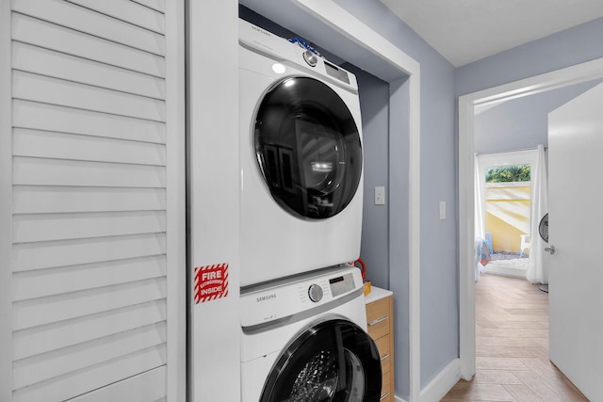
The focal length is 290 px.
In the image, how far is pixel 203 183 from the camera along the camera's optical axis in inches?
26.5

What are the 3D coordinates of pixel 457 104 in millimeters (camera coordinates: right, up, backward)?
(1205, 743, -2260)

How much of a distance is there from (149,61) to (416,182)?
60.9 inches

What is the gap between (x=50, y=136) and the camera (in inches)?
19.6

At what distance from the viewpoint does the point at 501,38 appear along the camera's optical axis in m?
1.90

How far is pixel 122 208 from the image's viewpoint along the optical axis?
1.88 feet

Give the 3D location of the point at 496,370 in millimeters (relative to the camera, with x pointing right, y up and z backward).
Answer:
(1526, -1330, -2293)

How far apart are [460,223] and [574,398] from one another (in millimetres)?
1302

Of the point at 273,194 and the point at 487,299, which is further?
the point at 487,299

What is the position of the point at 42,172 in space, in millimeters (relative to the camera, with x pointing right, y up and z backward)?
(-433, 47, -490)

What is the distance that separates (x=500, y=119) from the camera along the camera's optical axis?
5.10 m

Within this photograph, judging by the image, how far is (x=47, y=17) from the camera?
0.49m

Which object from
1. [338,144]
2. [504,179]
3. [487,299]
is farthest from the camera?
[504,179]

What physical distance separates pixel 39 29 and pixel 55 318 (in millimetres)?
486

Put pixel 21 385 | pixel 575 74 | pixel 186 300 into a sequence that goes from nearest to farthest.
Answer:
pixel 21 385, pixel 186 300, pixel 575 74

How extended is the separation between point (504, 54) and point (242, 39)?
2066 mm

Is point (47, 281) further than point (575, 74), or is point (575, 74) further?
point (575, 74)

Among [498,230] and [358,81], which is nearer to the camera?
[358,81]

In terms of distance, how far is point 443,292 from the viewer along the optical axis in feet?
6.86

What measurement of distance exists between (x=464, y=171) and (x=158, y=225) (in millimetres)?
2226

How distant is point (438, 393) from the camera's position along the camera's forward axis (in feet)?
6.40

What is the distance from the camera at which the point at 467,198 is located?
2.21m

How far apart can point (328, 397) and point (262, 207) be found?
0.79 m
